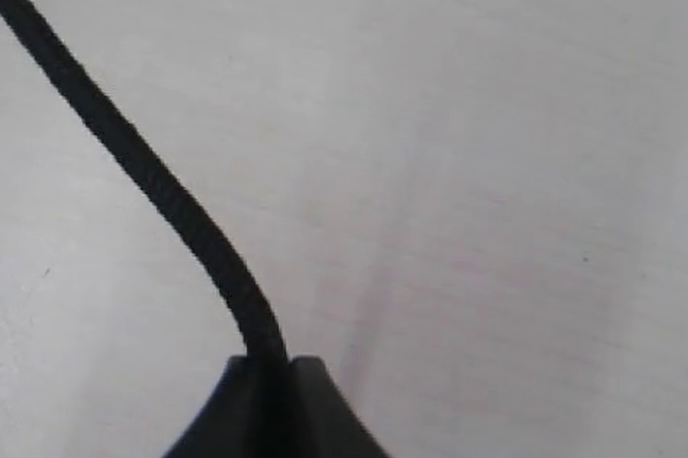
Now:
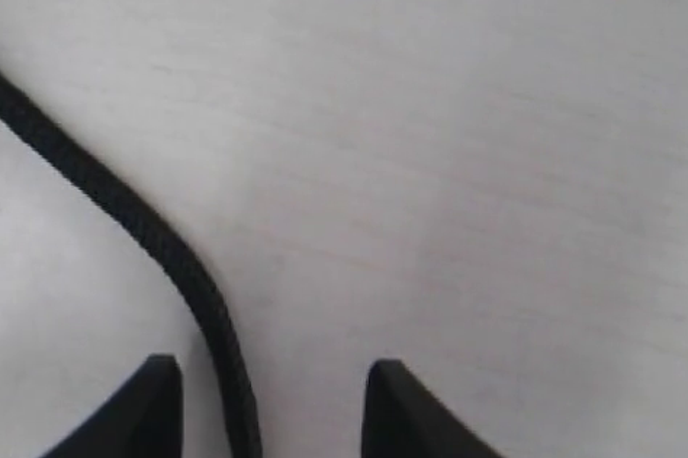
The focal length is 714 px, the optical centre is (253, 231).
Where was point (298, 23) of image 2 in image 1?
[278, 134]
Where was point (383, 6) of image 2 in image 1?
[342, 122]
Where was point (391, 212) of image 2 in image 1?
[351, 276]
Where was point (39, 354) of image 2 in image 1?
[77, 388]
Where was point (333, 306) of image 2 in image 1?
[307, 350]
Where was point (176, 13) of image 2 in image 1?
[187, 127]
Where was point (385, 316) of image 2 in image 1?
[348, 358]
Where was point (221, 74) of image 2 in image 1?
[220, 172]
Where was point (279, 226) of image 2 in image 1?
[265, 287]
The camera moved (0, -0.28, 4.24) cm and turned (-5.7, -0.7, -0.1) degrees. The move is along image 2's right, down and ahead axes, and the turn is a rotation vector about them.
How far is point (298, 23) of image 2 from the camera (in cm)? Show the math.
Match in image 1: (278, 134)
Lens distortion: small
Corrected for the turn = (278, 134) rotated by (5.7, 0.7, 0.1) degrees = (288, 60)
Disparity in y = 60 - 23 = 37 px
Pixels from centre = 60 - 231 = -171 px
Depth = (focal length × move down - pixels from centre × move ahead) / disparity = (714 × (-0.28) - (-171) × 4.24) / 37 = (-199.92 - (-725.04)) / 37 = 525.12 / 37 = 14.2 cm
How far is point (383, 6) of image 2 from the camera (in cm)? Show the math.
Match in image 1: (342, 122)
Lens distortion: small
Corrected for the turn = (342, 122) rotated by (5.7, 0.7, 0.1) degrees = (353, 48)
Disparity in y = 48 - 6 = 42 px
Pixels from centre = 48 - 231 = -183 px
Depth = (focal length × move down - pixels from centre × move ahead) / disparity = (714 × (-0.28) - (-183) × 4.24) / 42 = (-199.92 - (-775.92)) / 42 = 576 / 42 = 13.7 cm
